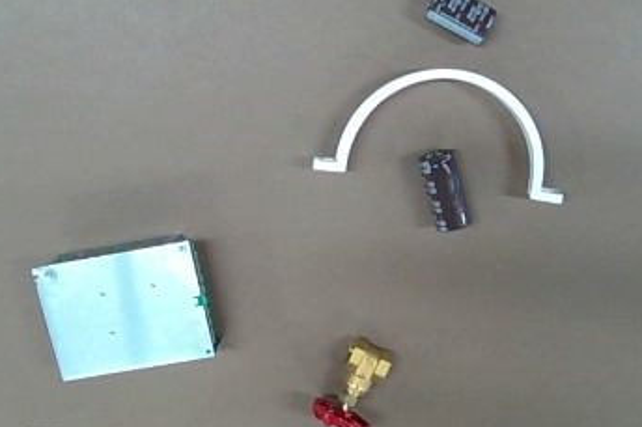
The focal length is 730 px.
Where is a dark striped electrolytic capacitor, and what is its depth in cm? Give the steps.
Position in the image: (443, 183)
Endpoints: (434, 150), (454, 229)
Size in the image = sqrt((454 - 434)^2 + (229 - 150)^2) = 81 px
Physical size: about 6.5 cm
Distance from the camera = focal length * physical size / size in the image = 730 * 6.5 / 81 = 58.6 cm
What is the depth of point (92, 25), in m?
0.572
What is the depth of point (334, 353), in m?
0.620
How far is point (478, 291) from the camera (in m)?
0.607
